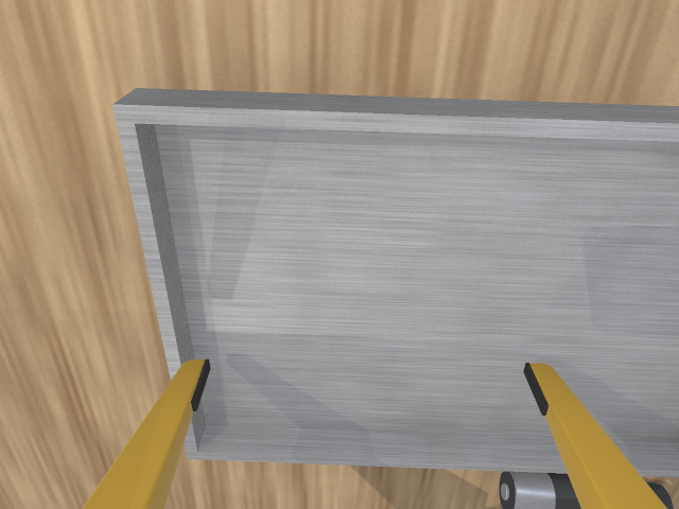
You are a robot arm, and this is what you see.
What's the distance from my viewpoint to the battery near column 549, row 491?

20.1 cm.

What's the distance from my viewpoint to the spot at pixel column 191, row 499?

23.2 cm.

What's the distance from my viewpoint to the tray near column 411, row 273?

15.9 cm.

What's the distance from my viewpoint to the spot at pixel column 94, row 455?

21.6 cm.

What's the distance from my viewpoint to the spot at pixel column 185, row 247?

15.6 cm.

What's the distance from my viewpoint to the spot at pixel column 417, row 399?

18.9 cm.

